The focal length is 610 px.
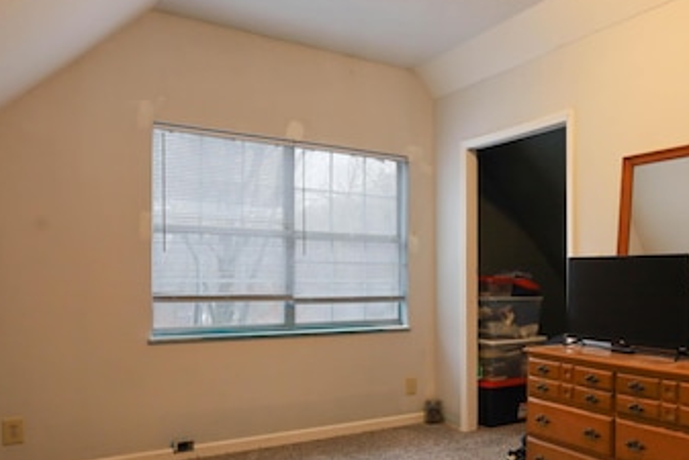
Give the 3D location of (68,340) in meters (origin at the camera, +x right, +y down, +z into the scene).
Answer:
(-1.45, 0.62, 3.62)

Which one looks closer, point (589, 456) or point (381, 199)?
point (589, 456)

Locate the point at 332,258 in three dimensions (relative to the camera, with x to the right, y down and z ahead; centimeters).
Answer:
(-6, 21, 431)

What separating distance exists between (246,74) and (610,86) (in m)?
2.25

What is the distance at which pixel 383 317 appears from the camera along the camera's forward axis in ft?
14.7

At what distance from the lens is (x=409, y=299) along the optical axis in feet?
14.6

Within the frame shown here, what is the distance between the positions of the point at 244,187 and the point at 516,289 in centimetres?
212

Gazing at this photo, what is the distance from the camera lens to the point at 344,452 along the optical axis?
374cm

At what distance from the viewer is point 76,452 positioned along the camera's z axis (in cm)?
359

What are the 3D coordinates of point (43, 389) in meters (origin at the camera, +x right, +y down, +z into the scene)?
(-1.55, 0.86, 3.56)

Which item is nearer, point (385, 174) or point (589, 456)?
point (589, 456)

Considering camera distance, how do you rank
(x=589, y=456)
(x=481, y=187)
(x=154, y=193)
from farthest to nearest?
(x=481, y=187), (x=154, y=193), (x=589, y=456)

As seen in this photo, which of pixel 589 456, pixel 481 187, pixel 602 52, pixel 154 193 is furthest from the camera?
pixel 481 187

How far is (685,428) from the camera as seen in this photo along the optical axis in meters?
2.06

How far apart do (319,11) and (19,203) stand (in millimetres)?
1917

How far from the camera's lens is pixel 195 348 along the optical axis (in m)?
3.86

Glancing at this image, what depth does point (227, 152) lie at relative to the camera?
13.5 ft

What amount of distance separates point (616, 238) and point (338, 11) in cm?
205

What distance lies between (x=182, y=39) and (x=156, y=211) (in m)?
1.04

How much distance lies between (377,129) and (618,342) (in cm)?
244

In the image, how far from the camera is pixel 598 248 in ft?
10.2

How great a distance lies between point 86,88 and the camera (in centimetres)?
376

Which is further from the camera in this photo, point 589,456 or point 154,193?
point 154,193
